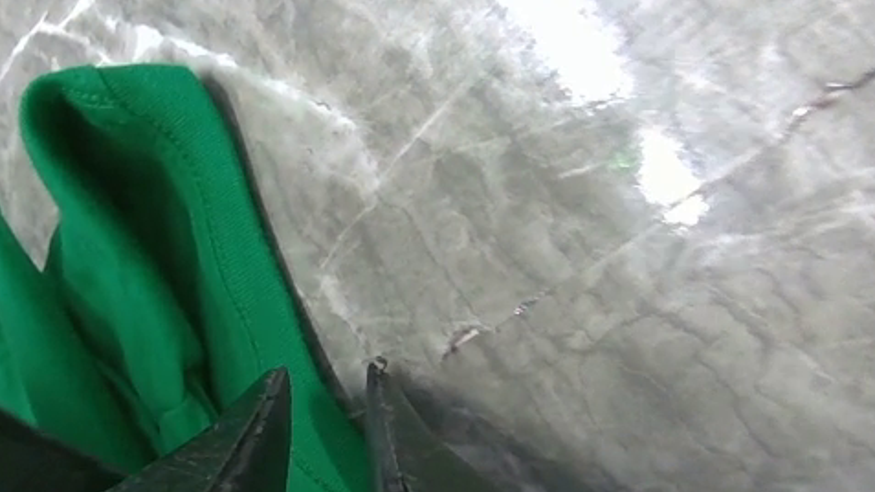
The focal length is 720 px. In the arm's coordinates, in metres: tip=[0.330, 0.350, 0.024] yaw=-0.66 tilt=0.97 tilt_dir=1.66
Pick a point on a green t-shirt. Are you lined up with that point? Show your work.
Green t-shirt: pixel (120, 212)
Going straight down, the gripper lands at: (359, 375)
Gap right in the picture: about -0.074 m
Gap up in the picture: about 0.031 m
Picture right, in the arm's axes = (cos(yaw), sin(yaw)) = (cos(-0.66), sin(-0.66)) = (0.790, -0.613)
Picture up, in the arm's axes = (-sin(yaw), cos(yaw)) = (0.613, 0.790)
Move = gap right * picture right + gap up * picture up = -0.074 * (0.790, -0.613) + 0.031 * (0.613, 0.790) = (-0.039, 0.070) m
New position = tip + move = (0.330, 0.350) + (-0.039, 0.070) = (0.291, 0.420) m
Length of the move = sqrt((-0.039)^2 + 0.070^2) = 0.080 m
Lined up (within 0.02 m)? 0.080 >= 0.02, so no
